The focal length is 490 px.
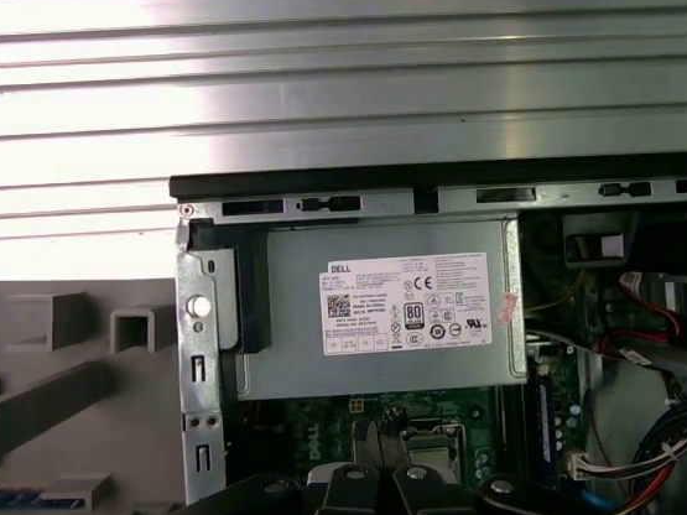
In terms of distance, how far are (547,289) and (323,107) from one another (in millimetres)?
224

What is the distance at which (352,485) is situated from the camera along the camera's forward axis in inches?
4.15

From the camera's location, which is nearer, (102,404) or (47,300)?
(47,300)

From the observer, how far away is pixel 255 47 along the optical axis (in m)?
0.382

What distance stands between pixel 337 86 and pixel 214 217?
21.2 centimetres

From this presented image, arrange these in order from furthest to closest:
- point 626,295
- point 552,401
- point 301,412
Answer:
point 301,412 → point 552,401 → point 626,295

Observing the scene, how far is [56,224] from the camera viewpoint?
38.0 cm

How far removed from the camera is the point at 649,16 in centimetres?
38.6

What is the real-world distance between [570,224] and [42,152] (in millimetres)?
380

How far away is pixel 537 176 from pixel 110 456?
358mm

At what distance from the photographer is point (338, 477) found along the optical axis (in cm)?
11.1

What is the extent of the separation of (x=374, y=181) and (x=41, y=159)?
0.996 ft

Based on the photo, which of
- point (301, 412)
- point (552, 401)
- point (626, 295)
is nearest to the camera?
point (626, 295)

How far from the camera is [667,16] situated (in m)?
0.386

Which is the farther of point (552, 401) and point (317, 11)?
point (317, 11)

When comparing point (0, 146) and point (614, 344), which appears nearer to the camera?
point (614, 344)

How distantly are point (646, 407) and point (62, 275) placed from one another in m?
0.463

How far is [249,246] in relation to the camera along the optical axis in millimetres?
215

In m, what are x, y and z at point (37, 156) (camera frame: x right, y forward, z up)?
(-0.239, 0.380, 0.079)

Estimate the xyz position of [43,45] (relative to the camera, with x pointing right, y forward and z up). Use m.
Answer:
(-0.236, 0.380, 0.167)

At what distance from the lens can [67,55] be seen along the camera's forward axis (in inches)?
14.98

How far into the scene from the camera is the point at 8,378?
0.371 metres

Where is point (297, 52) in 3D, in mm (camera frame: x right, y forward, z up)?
(-36, 383, 162)
